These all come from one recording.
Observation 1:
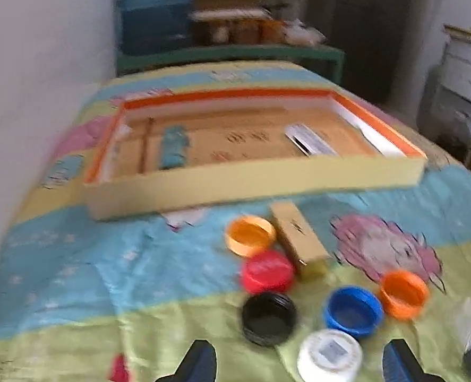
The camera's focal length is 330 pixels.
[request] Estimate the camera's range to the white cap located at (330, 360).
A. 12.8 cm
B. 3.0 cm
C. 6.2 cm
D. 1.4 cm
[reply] A
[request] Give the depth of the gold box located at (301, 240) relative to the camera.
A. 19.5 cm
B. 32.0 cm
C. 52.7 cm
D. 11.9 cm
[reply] A
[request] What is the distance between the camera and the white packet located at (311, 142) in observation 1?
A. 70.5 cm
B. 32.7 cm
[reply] B
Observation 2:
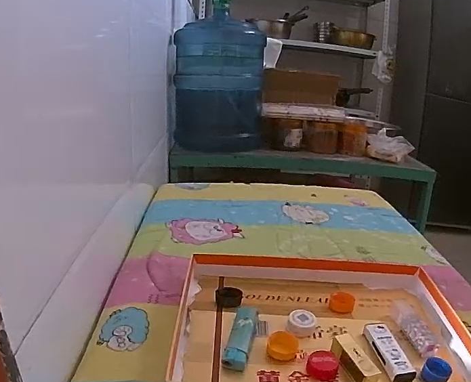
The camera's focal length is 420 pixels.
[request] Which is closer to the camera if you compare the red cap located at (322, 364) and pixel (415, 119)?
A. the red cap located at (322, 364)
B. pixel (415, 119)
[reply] A
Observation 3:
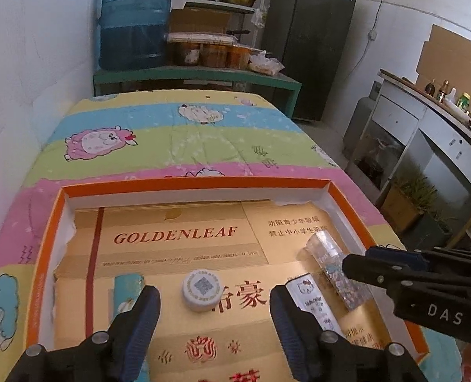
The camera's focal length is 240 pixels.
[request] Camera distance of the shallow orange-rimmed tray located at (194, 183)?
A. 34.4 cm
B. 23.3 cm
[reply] B
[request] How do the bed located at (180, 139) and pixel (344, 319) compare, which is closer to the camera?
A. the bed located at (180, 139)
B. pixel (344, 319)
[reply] B
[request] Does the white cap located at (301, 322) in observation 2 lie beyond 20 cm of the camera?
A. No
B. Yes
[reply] B
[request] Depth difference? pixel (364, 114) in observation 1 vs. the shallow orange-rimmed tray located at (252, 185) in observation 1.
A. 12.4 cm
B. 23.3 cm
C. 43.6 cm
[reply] A
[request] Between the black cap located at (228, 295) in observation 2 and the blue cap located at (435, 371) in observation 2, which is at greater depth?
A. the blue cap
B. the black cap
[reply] B
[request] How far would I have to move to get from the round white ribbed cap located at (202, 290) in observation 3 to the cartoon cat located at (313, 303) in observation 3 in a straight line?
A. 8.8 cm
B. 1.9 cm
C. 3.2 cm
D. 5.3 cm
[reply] A
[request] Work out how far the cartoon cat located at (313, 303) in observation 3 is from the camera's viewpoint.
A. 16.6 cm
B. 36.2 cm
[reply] A
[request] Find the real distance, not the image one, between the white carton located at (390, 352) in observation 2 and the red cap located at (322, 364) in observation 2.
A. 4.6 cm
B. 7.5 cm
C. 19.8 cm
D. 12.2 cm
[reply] B
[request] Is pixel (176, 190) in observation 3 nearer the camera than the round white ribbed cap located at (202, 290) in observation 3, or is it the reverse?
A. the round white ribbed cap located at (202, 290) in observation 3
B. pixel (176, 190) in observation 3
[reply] A
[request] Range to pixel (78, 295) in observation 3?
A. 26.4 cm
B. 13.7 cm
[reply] B
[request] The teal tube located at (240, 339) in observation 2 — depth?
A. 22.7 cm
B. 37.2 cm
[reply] B
